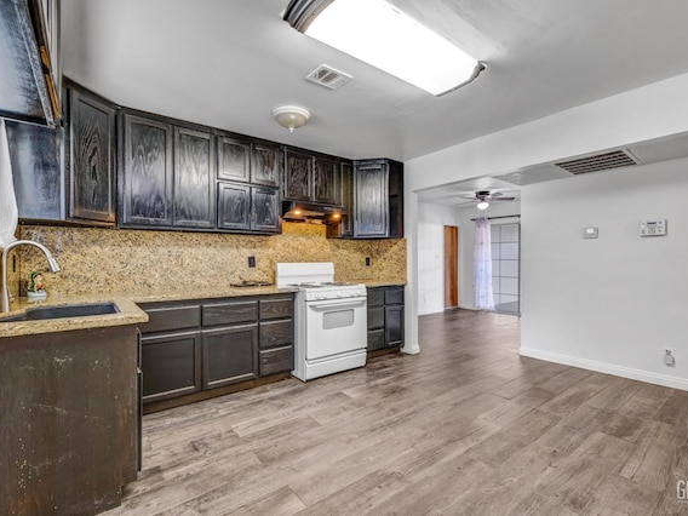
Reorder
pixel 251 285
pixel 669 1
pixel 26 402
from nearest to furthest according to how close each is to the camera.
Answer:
pixel 26 402
pixel 669 1
pixel 251 285

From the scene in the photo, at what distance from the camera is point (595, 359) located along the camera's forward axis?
3.73 m

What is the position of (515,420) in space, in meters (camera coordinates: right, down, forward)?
(1.28, 1.21, 2.53)

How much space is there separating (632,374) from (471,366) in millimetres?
1522

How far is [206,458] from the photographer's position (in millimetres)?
2024

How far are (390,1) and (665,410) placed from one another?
3568mm

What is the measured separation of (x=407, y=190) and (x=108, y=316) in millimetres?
3579

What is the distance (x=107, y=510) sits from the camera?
1573 mm

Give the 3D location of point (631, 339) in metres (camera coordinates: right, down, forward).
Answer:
(2.94, 0.84, 3.50)

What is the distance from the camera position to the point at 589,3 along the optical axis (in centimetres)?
166

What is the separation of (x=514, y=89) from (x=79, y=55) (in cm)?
286

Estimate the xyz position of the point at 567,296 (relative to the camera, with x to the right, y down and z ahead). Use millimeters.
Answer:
(2606, 446, 3979)

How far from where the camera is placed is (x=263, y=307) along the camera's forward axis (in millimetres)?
3159

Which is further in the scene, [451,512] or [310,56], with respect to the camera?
[310,56]

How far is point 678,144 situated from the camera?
113 inches

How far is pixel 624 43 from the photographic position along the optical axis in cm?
196

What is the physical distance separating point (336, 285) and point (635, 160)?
3148 millimetres

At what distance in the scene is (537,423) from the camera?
8.19 feet

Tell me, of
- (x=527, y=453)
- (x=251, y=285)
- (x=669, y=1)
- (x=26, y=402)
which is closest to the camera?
(x=26, y=402)

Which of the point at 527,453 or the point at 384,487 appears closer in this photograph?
the point at 384,487

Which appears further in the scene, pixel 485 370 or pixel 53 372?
pixel 485 370

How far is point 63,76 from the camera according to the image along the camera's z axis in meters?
2.20

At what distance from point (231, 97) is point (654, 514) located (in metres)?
3.51
